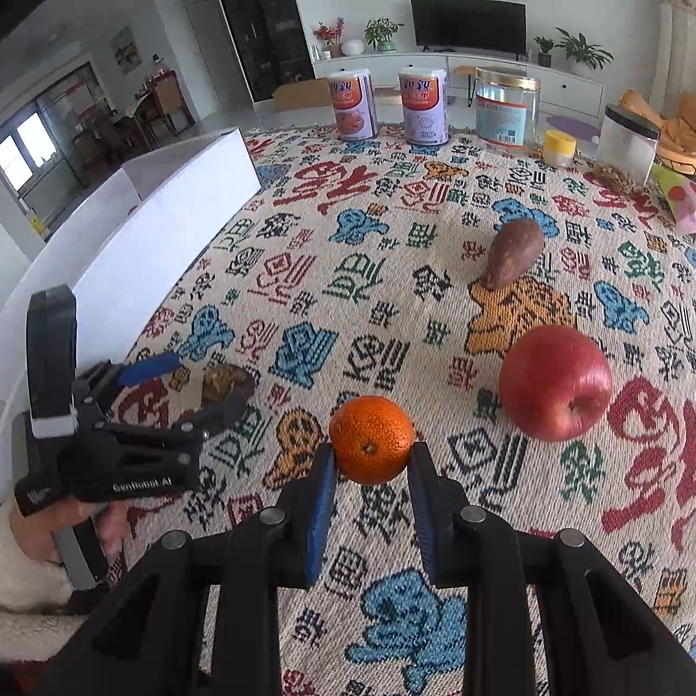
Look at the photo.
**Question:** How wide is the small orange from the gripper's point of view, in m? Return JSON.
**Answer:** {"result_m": 0.031}

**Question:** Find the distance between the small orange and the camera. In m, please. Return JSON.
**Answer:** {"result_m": 0.115}

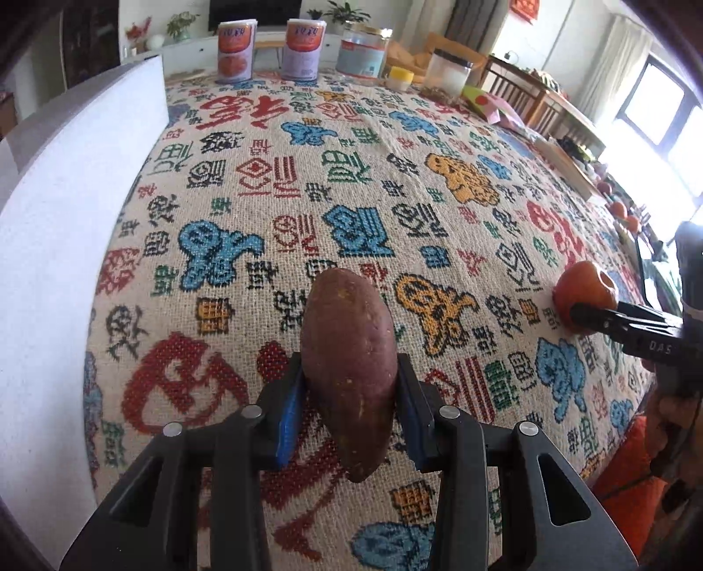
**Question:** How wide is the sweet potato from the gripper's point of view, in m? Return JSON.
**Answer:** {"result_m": 0.034}

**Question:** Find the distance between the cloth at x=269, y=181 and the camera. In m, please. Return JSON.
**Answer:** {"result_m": 0.201}

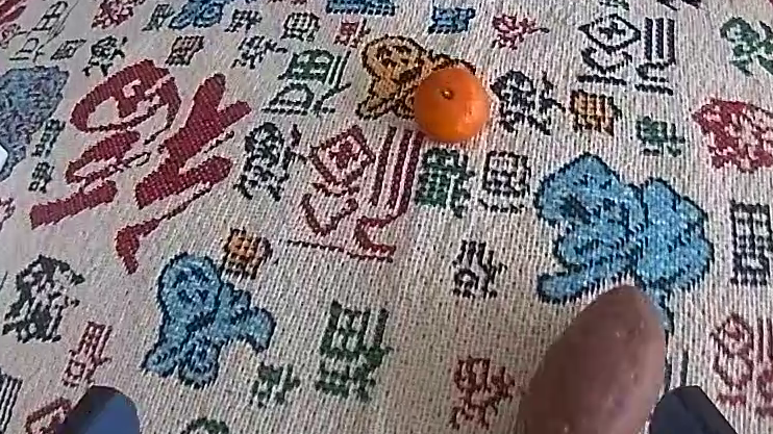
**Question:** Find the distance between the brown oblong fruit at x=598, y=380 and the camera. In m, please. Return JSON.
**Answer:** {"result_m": 0.177}

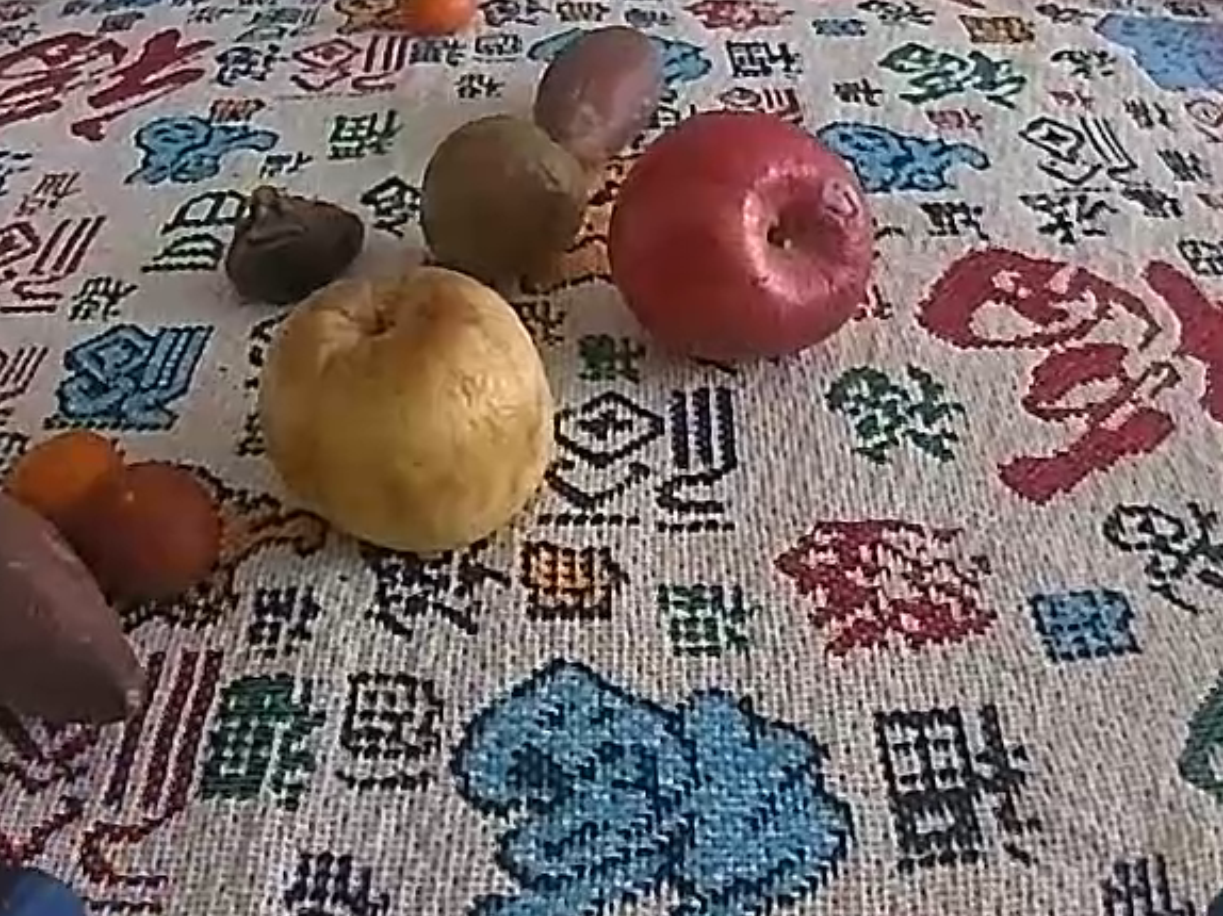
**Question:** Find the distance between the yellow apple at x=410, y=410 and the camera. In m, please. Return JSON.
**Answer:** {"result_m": 0.265}

